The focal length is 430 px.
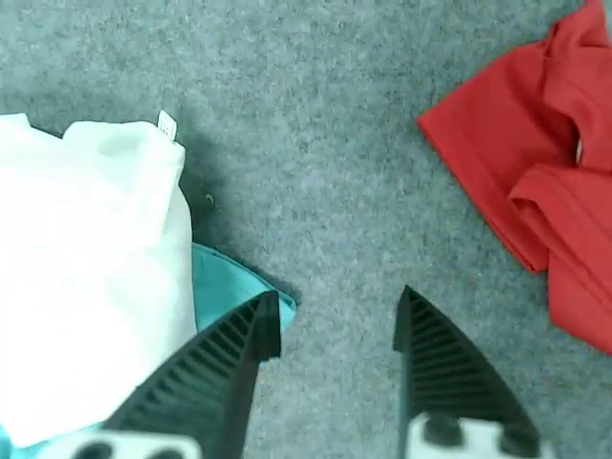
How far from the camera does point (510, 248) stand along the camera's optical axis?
22.6 cm

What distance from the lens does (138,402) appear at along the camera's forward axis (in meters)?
0.087

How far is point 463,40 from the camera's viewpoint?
0.660 ft

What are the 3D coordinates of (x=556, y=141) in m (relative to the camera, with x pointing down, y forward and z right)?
(-0.042, 0.215, 0.127)

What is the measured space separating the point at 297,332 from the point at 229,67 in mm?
140

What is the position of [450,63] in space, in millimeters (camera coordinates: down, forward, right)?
(-76, 204, 71)

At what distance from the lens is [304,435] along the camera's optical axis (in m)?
0.254

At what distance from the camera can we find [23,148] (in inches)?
7.02

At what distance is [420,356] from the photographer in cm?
10.0

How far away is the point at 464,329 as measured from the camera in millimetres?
237

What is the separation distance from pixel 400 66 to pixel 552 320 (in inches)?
6.16

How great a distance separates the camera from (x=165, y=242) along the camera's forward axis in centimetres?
18.0

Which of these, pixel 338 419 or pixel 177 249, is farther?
pixel 338 419

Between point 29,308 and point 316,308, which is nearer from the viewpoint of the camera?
point 29,308

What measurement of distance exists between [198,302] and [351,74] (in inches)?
5.38

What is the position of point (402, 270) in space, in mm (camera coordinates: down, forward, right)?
(23, 228, 55)

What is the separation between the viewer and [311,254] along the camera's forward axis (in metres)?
0.226

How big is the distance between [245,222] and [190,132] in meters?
0.051

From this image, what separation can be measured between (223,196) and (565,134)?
6.76 inches
